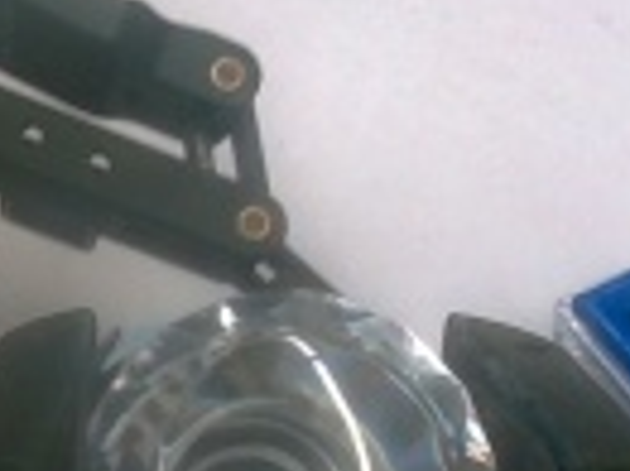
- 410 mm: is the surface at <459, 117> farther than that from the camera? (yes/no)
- no
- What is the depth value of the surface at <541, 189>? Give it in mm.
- The surface at <541, 189> appears at a camera distance of 273 mm.
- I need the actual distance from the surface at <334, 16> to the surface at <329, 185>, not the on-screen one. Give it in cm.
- The Euclidean distance from the surface at <334, 16> to the surface at <329, 185> measures 7 cm.
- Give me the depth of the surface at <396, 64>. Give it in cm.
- The range from the camera to the surface at <396, 64> is 31 cm.
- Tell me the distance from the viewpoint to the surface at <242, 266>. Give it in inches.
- The distance from the camera to the surface at <242, 266> is 6 in.
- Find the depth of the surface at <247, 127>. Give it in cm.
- From where the picture was taken, the surface at <247, 127> is about 15 cm away.
